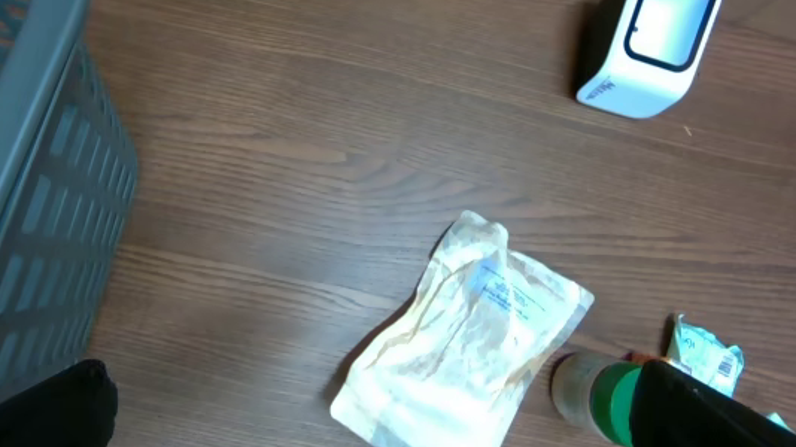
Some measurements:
Query: Forward gap along the approach axis between gripper tips and the grey basket at (6, 157) in millimetres?
Result: That'd be 79 mm.
Query: Measured only along the gripper's pointing direction, how far away from the fingertips is the packet at (443, 373) in millimetres?
Result: 243 mm from the fingertips.
Query: Could you tell me how far to the left or right the packet at (443, 373) is from the fingers in millimetres?
Result: Roughly 80 mm to the right for the packet at (443, 373).
Query: Is the pointing axis of your fingers within 50 mm of the grey basket at (6, 157)? Yes or no?
Result: No.
